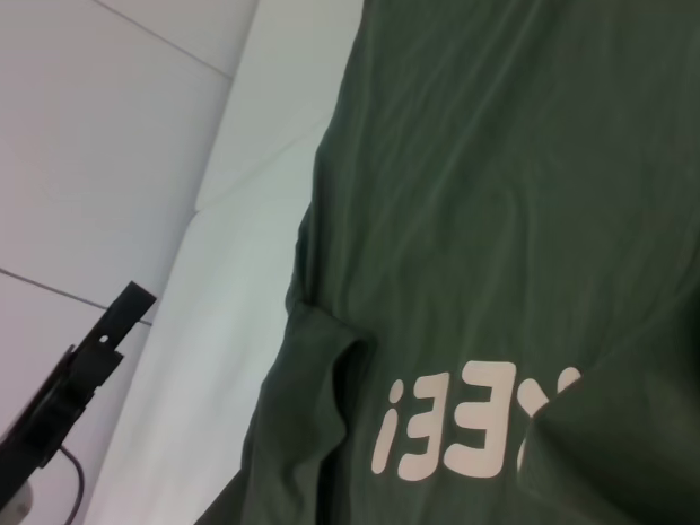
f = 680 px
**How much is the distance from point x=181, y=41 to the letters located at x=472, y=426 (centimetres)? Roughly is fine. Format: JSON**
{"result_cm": 89}

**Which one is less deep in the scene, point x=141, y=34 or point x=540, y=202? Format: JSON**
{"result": "point x=540, y=202"}

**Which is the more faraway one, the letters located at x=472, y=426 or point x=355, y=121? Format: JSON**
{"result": "point x=355, y=121"}

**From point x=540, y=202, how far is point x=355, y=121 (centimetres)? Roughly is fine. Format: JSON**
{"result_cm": 27}

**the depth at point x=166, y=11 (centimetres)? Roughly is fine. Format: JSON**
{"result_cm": 104}

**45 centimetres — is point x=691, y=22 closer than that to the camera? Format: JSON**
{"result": true}

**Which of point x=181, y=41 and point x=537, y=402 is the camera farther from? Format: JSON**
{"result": "point x=181, y=41"}

